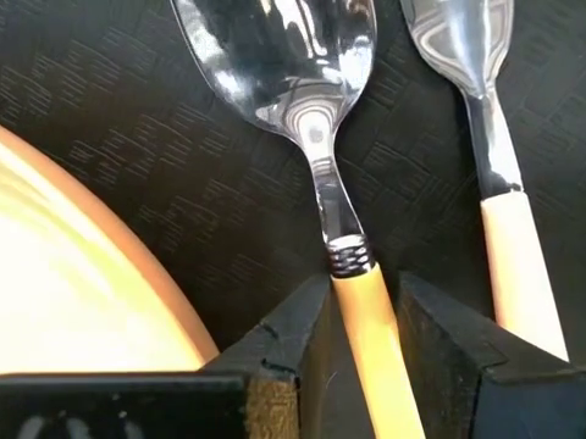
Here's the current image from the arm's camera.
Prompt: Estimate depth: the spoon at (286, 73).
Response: 9.3 centimeters

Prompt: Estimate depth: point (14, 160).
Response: 8.2 centimeters

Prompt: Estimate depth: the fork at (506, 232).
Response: 8.9 centimeters

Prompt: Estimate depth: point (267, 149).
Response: 10.7 centimeters

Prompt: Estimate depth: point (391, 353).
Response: 10.4 centimeters

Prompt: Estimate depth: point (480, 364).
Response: 5.8 centimeters

